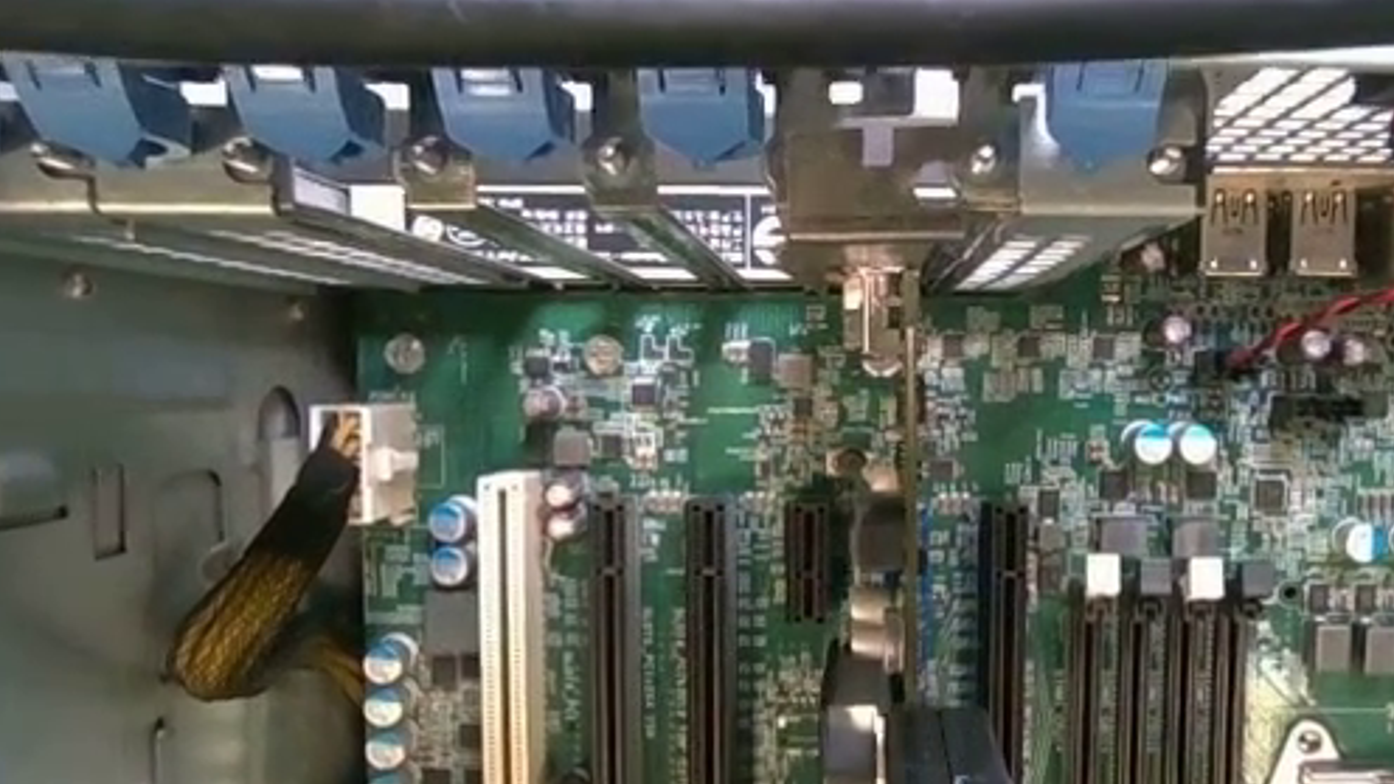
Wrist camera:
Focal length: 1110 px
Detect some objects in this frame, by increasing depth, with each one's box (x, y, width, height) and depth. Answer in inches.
1. blue plastic clip: [6, 56, 185, 110], 4.3 in
2. blue plastic clip: [433, 67, 143, 96], 4.3 in
3. blue plastic clip: [1043, 62, 123, 109], 4.3 in
4. blue plastic clip: [225, 65, 160, 101], 4.3 in
5. blue plastic clip: [638, 67, 129, 102], 4.3 in
6. black yellow power cable: [166, 413, 197, 290], 6.6 in
7. black expansion slot: [978, 503, 51, 278], 8.9 in
8. black expansion slot: [781, 500, 54, 124], 9.0 in

